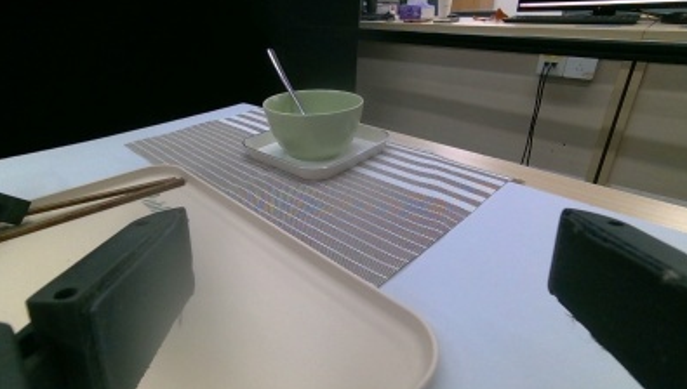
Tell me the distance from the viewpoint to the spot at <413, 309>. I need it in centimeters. 22.7 centimeters
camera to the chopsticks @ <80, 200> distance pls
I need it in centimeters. 36.6 centimeters
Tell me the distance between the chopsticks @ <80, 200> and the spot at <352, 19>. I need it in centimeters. 119.0 centimeters
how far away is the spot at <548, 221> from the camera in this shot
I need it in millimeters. 335 millimeters
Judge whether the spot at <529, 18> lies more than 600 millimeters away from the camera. yes
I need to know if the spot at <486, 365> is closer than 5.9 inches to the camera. no
